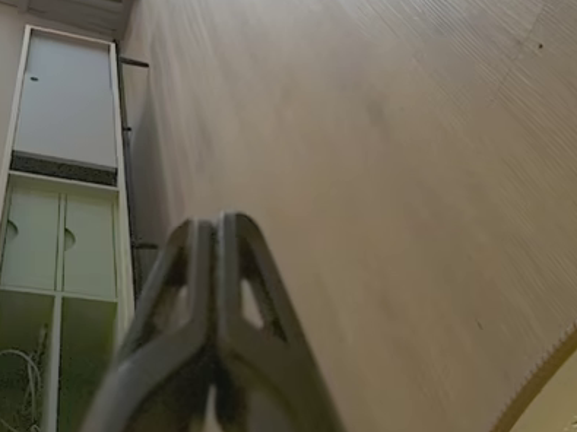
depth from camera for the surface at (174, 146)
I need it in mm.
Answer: 2230 mm
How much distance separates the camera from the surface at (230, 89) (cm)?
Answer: 175.5 cm
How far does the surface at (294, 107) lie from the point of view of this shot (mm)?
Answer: 1353 mm
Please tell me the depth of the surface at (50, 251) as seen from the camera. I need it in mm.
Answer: 1777 mm
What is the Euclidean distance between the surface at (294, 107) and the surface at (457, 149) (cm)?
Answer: 54.2 cm
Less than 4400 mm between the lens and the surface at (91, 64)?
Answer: Yes
